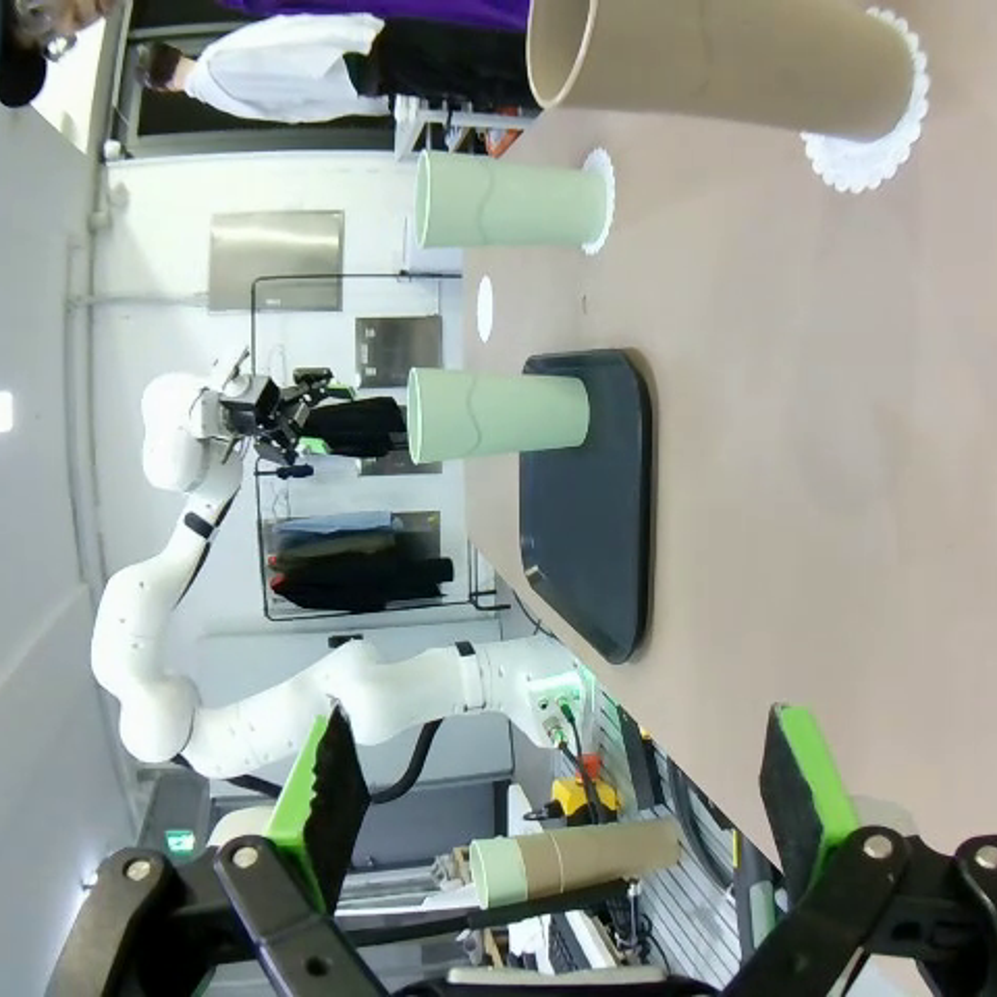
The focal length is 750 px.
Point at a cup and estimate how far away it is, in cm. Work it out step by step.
Pixel: (497, 412)
Edge pixels: (406, 415), (588, 415)
Size in pixels = 588 - 406 = 182 px
Physical size ≈ 16.5 cm
Distance = focal length * physical size / size in pixels = 750 * 16.5 / 182 = 68.0 cm
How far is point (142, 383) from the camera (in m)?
3.963
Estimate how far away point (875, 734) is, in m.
0.339
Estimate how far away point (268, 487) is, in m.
4.277
